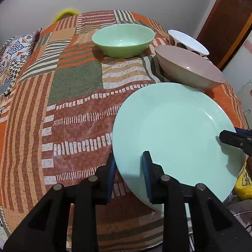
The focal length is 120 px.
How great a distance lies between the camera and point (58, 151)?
0.482ft

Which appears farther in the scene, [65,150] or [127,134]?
[65,150]

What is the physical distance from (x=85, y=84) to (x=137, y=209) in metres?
0.21

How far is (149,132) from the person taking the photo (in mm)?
140

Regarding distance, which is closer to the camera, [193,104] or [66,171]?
[66,171]

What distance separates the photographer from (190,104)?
164 mm

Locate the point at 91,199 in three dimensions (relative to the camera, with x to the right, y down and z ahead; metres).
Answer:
(-0.021, 0.043, 0.059)

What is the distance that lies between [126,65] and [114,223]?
0.824 feet

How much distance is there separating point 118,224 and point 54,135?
0.15m

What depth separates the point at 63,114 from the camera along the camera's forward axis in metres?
0.17

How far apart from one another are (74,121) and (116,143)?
0.09 metres

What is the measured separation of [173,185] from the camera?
0.220ft

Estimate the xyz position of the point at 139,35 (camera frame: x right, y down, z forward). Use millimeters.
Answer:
(32, -235, 245)

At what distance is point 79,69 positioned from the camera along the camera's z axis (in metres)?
0.22

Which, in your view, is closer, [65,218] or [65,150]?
[65,218]

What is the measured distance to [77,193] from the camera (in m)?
0.06

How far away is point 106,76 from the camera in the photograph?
0.20 metres
